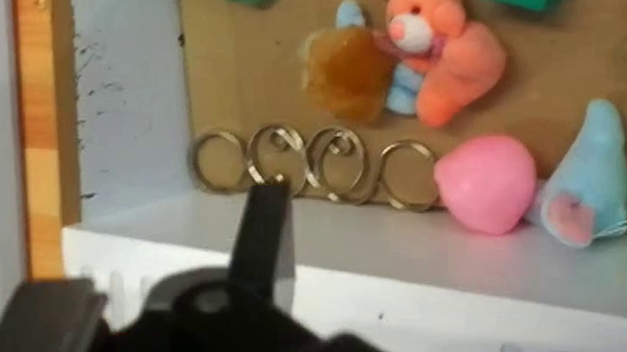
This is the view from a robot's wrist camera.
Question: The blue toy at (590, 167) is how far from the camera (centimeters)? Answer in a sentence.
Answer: From where the picture was taken, the blue toy at (590, 167) is about 33.6 cm away.

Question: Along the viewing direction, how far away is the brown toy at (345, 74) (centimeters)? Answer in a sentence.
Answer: The distance between the lens and the brown toy at (345, 74) is 38.6 cm.

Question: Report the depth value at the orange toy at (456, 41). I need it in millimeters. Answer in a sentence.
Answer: From the viewpoint of this photo, the orange toy at (456, 41) is 347 mm away.

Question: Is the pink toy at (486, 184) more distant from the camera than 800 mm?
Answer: no

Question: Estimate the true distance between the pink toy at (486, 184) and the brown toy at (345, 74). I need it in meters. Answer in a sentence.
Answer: The distance from the pink toy at (486, 184) to the brown toy at (345, 74) is 0.083 m.

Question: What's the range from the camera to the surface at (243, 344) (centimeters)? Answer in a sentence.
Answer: The surface at (243, 344) lies at roughly 10.5 cm from the camera.

